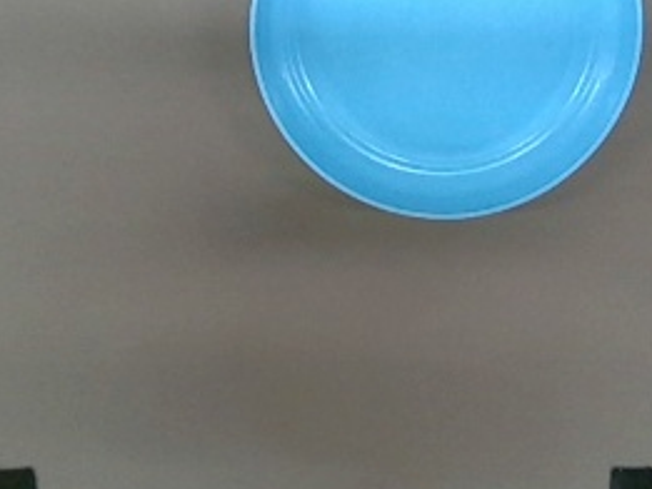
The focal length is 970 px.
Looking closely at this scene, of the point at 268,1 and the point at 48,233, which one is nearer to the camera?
the point at 268,1

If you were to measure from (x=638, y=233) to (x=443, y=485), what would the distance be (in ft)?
0.646

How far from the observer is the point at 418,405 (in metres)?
0.587

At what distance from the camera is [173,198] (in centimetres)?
54.6

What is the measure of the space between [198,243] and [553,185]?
0.200m

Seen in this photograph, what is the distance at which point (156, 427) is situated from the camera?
0.605m

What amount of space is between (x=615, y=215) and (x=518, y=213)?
54 mm

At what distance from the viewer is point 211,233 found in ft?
1.812

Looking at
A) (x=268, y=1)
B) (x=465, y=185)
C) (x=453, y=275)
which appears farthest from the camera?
(x=453, y=275)

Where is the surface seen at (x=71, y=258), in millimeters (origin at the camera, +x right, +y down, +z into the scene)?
(-144, 6, 564)

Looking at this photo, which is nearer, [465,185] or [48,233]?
[465,185]

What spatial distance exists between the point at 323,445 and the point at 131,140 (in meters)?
0.217

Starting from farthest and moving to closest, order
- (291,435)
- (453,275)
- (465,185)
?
(291,435) > (453,275) > (465,185)

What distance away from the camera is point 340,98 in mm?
511

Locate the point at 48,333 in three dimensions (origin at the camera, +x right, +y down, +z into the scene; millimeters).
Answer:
(-161, 50, 584)

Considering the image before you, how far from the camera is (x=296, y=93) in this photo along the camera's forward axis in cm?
50.3

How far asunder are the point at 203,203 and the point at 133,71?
0.083 metres

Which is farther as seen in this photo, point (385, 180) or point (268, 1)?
point (385, 180)

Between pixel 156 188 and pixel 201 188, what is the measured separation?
25mm

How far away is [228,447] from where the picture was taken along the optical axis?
23.91 inches

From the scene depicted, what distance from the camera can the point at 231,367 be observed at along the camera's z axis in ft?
1.920

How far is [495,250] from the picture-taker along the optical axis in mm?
545

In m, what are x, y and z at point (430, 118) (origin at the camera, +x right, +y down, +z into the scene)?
(0.056, -0.068, 0.512)
